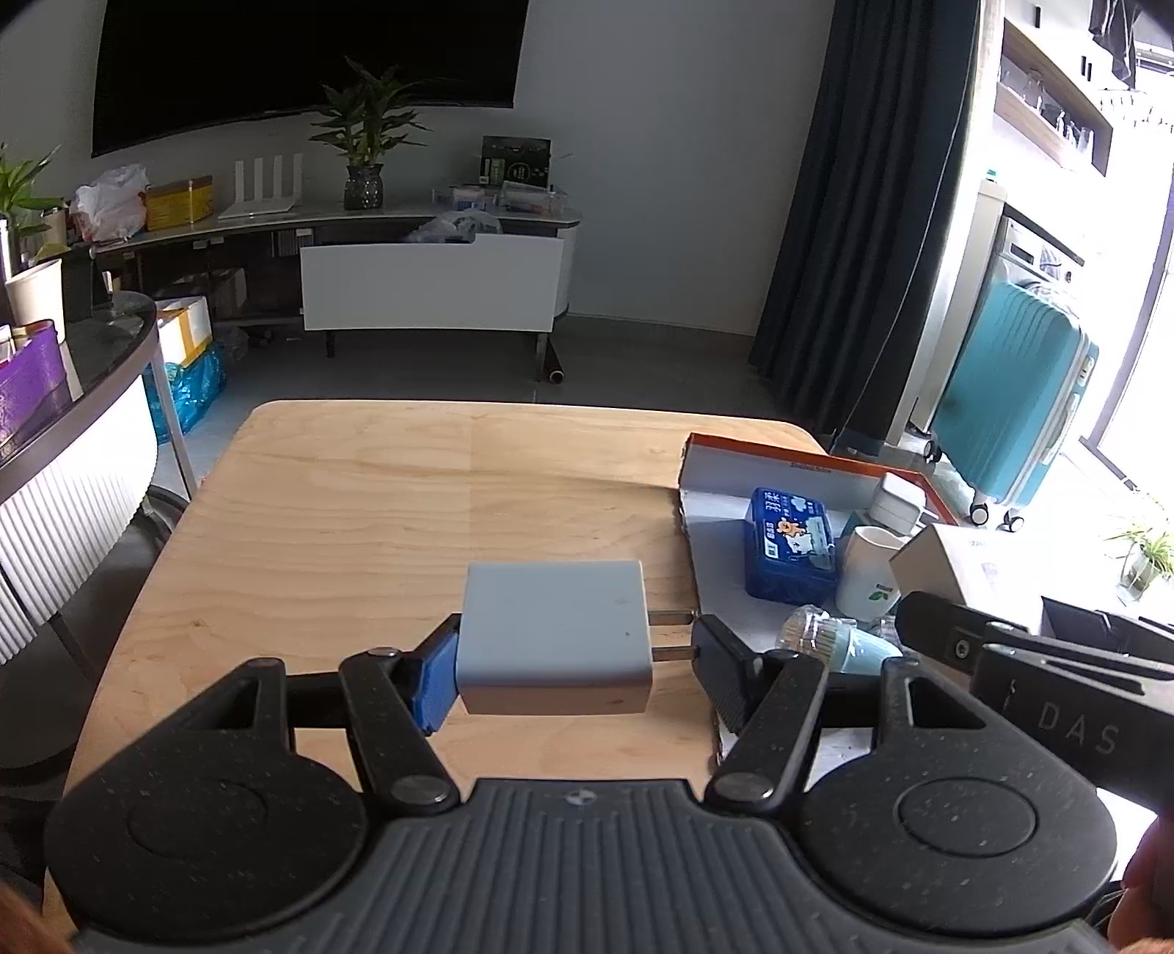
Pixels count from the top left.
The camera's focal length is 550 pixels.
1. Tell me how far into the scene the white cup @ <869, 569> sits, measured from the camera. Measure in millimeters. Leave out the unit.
314
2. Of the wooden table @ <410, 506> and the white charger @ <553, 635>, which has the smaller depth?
white charger
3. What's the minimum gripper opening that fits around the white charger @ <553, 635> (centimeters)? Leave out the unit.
4.8
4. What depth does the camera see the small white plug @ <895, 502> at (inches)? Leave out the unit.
14.5
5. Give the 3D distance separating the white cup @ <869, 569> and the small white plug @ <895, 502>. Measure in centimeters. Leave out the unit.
8.8
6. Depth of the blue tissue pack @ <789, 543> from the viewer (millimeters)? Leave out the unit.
348
